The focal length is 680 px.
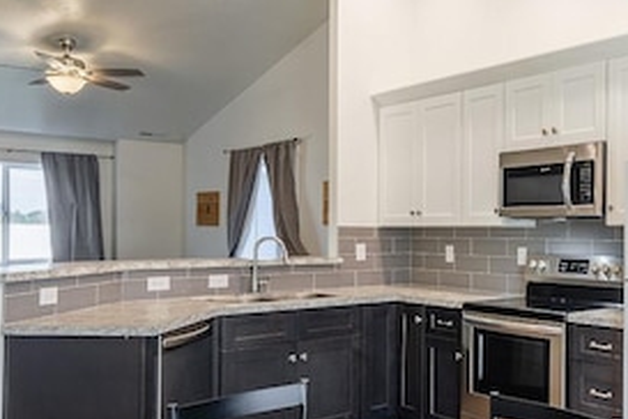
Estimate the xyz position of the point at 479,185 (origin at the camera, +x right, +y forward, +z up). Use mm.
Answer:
(1053, 4190, 152)

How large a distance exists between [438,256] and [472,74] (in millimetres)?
1369

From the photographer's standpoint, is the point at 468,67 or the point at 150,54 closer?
the point at 468,67

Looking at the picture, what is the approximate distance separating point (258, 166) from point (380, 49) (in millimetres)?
2529

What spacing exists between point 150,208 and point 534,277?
229 inches

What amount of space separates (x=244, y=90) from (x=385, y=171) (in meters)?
3.05

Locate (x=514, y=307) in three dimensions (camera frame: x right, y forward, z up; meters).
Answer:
(1.08, 3.53, -0.53)

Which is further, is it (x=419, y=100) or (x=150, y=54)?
(x=150, y=54)

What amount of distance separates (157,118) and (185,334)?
5027mm

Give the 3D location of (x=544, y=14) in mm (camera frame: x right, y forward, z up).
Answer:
(1483, 4217, 1253)

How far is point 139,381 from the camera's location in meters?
3.08

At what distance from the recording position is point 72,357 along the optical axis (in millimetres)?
3128

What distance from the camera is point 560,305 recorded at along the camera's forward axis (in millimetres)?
3739

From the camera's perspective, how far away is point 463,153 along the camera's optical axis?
14.1ft

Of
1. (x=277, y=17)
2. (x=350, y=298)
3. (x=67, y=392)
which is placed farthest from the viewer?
(x=277, y=17)

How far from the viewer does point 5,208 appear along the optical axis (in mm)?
8421

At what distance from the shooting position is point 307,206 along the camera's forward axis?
645 centimetres

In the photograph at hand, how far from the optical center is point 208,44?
6472 mm

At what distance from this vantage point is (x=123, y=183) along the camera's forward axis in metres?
8.76

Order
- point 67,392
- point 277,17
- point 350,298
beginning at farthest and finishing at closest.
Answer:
point 277,17 → point 350,298 → point 67,392

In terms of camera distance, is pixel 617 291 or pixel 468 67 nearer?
pixel 617 291

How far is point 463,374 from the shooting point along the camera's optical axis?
3787 mm

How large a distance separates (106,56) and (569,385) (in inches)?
199
